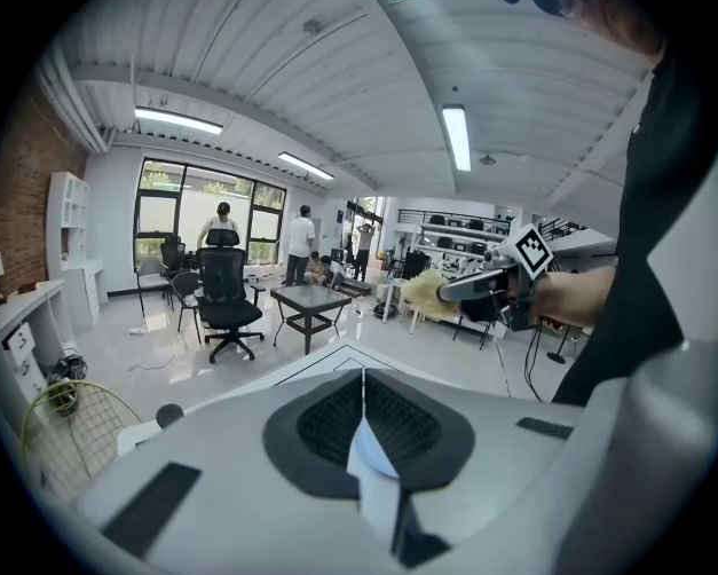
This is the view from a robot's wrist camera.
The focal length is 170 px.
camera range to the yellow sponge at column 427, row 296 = 0.9 feet.
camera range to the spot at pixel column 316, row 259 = 13.3 feet.
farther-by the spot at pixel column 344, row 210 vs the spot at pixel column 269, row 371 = 13.9 feet.
